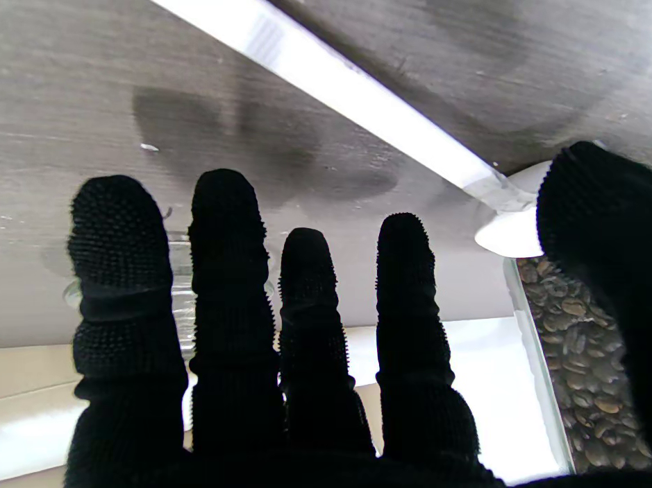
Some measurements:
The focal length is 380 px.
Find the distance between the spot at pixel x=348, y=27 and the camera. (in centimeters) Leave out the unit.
7
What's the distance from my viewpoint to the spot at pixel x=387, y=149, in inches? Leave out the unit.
5
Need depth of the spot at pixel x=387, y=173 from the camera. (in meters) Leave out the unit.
0.13
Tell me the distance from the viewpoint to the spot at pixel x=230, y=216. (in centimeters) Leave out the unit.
8
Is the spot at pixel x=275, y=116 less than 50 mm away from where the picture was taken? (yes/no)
No
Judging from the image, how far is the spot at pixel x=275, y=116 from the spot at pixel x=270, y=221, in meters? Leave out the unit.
0.06
